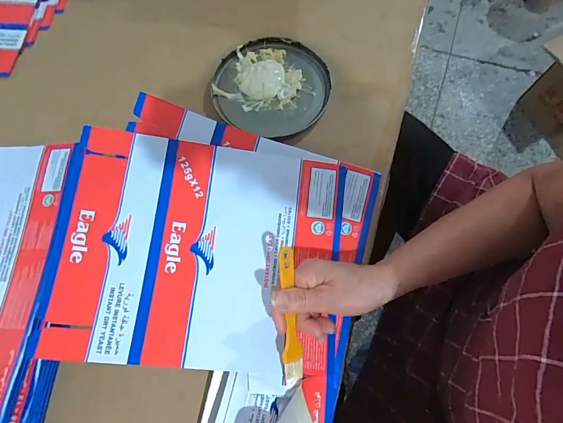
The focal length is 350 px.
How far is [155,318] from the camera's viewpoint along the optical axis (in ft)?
1.130

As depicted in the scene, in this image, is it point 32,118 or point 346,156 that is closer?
point 346,156

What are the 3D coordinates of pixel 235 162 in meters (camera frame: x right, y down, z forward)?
(-0.053, -0.055, 0.396)

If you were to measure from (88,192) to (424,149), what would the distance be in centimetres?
46.6

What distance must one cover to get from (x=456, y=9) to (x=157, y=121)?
1660 millimetres

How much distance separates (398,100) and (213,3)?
431mm

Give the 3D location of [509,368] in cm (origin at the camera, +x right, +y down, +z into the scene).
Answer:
(14.7, 10.2, 22.4)

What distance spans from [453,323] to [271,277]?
0.743 ft

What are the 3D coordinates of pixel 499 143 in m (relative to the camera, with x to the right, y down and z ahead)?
(0.801, -0.248, 1.288)

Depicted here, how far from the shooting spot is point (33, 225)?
41.7 centimetres

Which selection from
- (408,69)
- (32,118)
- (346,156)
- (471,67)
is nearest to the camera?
(346,156)

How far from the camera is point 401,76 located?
523mm

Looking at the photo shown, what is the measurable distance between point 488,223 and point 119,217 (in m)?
0.378

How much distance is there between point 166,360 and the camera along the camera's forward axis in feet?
1.092

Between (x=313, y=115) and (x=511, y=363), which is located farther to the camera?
(x=313, y=115)

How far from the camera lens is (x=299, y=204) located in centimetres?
39.8

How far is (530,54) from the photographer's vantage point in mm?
1423

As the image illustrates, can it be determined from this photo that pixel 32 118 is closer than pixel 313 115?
No

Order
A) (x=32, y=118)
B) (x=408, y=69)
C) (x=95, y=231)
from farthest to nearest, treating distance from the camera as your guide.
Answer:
(x=32, y=118) > (x=408, y=69) > (x=95, y=231)

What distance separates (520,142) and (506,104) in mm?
175

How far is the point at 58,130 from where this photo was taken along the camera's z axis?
0.714m

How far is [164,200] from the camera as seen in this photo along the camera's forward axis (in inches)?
14.82

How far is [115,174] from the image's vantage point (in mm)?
369
